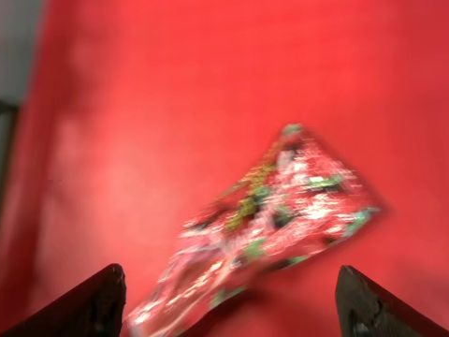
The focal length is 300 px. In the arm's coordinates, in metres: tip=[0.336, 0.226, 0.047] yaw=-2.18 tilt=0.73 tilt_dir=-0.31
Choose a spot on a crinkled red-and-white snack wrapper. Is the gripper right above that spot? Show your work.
Crinkled red-and-white snack wrapper: at (298, 205)
Where the gripper would land: (257, 268)
Gap right in the image ≈ 0.021 m
Gap up in the image ≈ 0.029 m
Image right, in the arm's axes = (cos(yaw), sin(yaw)) = (cos(-2.18), sin(-2.18)) = (-0.572, -0.820)
Image up, in the arm's axes = (-sin(yaw), cos(yaw)) = (0.820, -0.572)
Move = gap right × image right + gap up × image up = 0.021 × (-0.572, -0.820) + 0.029 × (0.820, -0.572) = (0.012, -0.034) m
New position = tip + move = (0.336, 0.226) + (0.012, -0.034) = (0.348, 0.192) m
Length of the move = √(0.012² + (-0.034)²) = 0.036 m
Lined up (within 0.02 m)? 0.036 ≥ 0.02, so no
